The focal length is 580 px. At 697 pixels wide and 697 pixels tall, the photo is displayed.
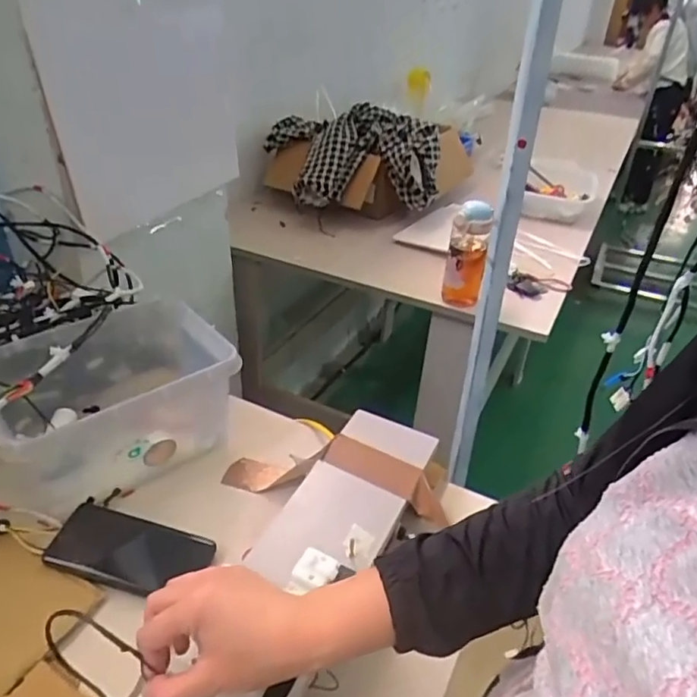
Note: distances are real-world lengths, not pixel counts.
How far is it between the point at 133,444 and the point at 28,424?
208mm

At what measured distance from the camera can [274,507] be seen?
69.7cm

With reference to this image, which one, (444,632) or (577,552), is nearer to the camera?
(577,552)

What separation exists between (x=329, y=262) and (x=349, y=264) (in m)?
0.04

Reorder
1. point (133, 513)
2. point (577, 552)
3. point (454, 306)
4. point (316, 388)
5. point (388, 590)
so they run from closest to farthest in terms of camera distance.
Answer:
1. point (577, 552)
2. point (388, 590)
3. point (133, 513)
4. point (454, 306)
5. point (316, 388)

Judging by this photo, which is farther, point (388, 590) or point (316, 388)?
point (316, 388)

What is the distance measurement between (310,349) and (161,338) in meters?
1.12

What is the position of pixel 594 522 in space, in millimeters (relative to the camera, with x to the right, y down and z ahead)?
(127, 90, 297)

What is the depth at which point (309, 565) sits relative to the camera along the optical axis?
0.48 metres

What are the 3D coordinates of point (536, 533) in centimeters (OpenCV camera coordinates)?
(13.3, 13.1, 40.7)

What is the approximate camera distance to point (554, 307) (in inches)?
48.24

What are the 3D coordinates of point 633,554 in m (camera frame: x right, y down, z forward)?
(0.128, 0.092, 0.257)

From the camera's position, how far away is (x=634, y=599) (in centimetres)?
24.3

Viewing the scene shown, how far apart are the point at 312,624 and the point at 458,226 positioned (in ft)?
2.75

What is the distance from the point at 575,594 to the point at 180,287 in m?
1.18

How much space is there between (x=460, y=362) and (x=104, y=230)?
2.485 ft

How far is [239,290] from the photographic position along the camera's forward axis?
1466mm

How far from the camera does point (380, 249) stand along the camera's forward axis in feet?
4.53

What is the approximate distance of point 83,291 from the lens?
34.35 inches

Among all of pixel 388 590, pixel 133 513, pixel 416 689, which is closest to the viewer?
pixel 388 590

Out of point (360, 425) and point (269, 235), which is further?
point (269, 235)

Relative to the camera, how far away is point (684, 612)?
0.732 feet

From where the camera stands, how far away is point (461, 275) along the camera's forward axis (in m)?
1.15
